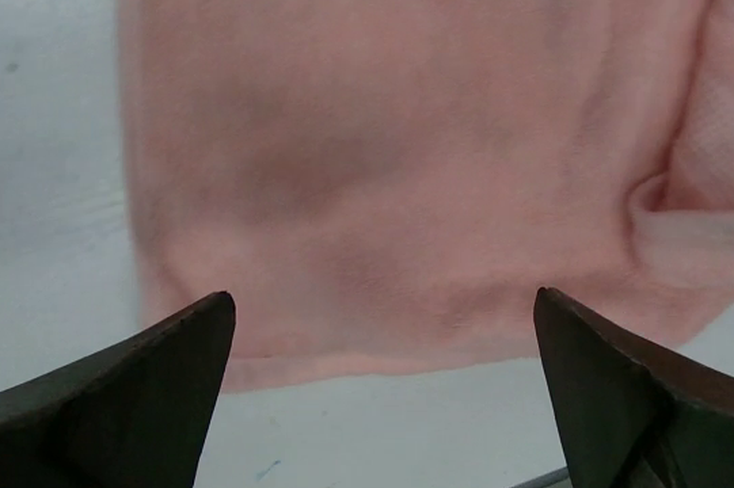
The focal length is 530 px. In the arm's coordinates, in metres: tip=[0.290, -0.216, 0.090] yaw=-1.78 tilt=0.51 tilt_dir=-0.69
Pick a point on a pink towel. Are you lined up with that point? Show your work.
Pink towel: pixel (422, 102)
Where the gripper would land: (346, 200)
Offset right in the picture: about 0.031 m
Offset up in the picture: about 0.038 m
Picture right, in the arm's axes = (cos(yaw), sin(yaw)) = (cos(-1.78), sin(-1.78)) = (-0.208, -0.978)
Picture up, in the arm's axes = (-sin(yaw), cos(yaw)) = (0.978, -0.208)
Move = offset right * picture right + offset up * picture up = 0.031 * (-0.208, -0.978) + 0.038 * (0.978, -0.208) = (0.031, -0.038) m
New position = tip + move = (0.290, -0.216) + (0.031, -0.038) = (0.321, -0.254) m
Distance to move = sqrt(0.031^2 + (-0.038)^2) = 0.049 m
Lined up (within 0.02 m)? 0.049 >= 0.02, so no
